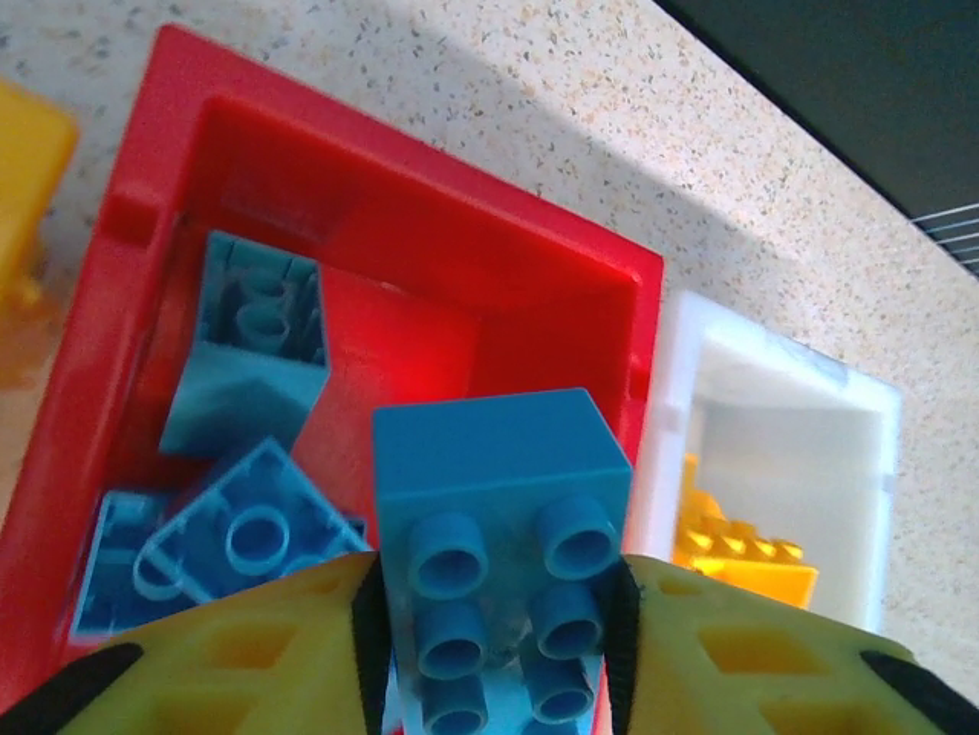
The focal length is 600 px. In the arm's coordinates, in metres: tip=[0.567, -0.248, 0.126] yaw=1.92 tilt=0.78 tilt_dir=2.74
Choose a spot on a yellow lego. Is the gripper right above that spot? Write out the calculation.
Yellow lego: at (719, 547)
Where the gripper would land: (497, 585)
Error right in the image ≈ 0.098 m
Error up in the image ≈ -0.012 m (measured parallel to the ground, though from here the point appears above the landing spot)
Image right, in the arm's axes = (cos(yaw), sin(yaw)) = (cos(1.92), sin(1.92)) = (-0.342, 0.940)
Image up, in the arm's axes = (-sin(yaw), cos(yaw)) = (-0.940, -0.342)
Move = error right · image right + error up · image up = 0.098 · (-0.342, 0.940) + (-0.012) · (-0.940, -0.342) = (-0.022, 0.096) m
New position = tip + move = (0.567, -0.248) + (-0.022, 0.096) = (0.545, -0.152) m
Length of the move = √((-0.022)² + 0.096²) = 0.098 m
Lined up (within 0.02 m)? 0.098 ≥ 0.02, so no
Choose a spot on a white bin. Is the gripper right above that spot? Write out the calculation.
White bin: at (790, 432)
Where the gripper would land: (497, 585)
Error right in the image ≈ 0.176 m
Error up in the image ≈ 0.018 m
Image right, in the arm's axes = (cos(yaw), sin(yaw)) = (cos(1.92), sin(1.92)) = (-0.342, 0.940)
Image up, in the arm's axes = (-sin(yaw), cos(yaw)) = (-0.940, -0.342)
Move = error right · image right + error up · image up = 0.176 · (-0.342, 0.940) + 0.018 · (-0.940, -0.342) = (-0.077, 0.159) m
New position = tip + move = (0.567, -0.248) + (-0.077, 0.159) = (0.490, -0.089) m
Length of the move = √((-0.077)² + 0.159²) = 0.177 m
Lined up (within 0.02 m)? 0.177 ≥ 0.02, so no
